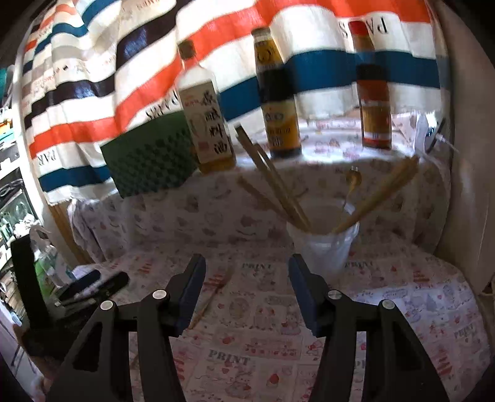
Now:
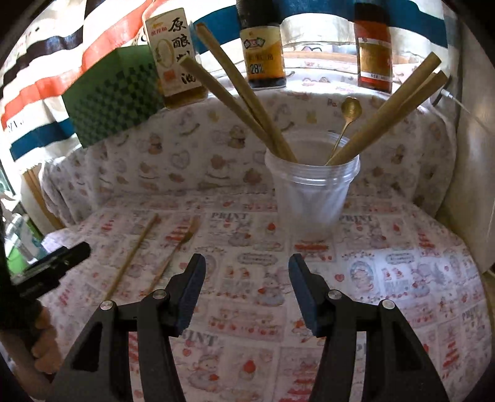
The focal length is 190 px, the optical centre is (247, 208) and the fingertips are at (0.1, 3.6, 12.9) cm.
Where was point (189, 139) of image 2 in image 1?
[222, 202]
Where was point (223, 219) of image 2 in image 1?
[252, 268]
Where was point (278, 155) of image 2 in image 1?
[296, 225]
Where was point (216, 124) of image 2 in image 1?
[245, 190]
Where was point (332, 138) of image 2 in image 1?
[339, 202]
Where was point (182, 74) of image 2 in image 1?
[214, 145]
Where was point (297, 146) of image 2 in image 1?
[311, 210]
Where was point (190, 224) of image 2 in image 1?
[225, 273]
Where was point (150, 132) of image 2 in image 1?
[188, 193]
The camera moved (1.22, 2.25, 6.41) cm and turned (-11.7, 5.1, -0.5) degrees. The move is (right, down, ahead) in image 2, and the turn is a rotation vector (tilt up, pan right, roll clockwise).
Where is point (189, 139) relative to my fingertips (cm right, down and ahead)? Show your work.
Same point in image 1: (222, 202)
Lens distortion: too large to triangulate
Depth by eye ≈ 26.1 cm
Right of the camera ≈ -8.7 cm
Down from the camera ≈ -10.3 cm
Offset = (right, down, depth) − fingertips = (-8.7, -10.3, 26.1) − (0.1, 3.6, 12.9) = (-8.8, -13.9, 13.2) cm
Between the fingers? no
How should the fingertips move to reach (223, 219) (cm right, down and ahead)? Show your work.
Same point in image 1: (252, 268)
Lens distortion: small
With the camera's turn undone = (252, 268) rotated by (11.7, -5.1, 0.5) degrees = (235, 227)
Disparity in x = 235 − 223 = 12 px
Pixels from centre = 235 − 247 = -12 px
Depth = (focal length × move right − pixels from centre × move ahead) / disparity = (190 × 1.22 − (-12) × 6.41) / 12 = (231.8 − (-76.92)) / 12 = 308.72 / 12 = 25.7 cm
Right of the camera = (x − centre x) × depth / focal length = (223 − 247) × 25.7 / 190 = -3.2 cm
Down from the camera = (y − centre y) × depth / focal length = (219 − 208) × 25.7 / 190 = 1.5 cm
Offset = (right, down, depth) − fingertips = (-3.2, 1.5, 25.7) − (0.1, 3.6, 12.9) = (-3.3, -2.1, 12.8) cm
Between the fingers? no
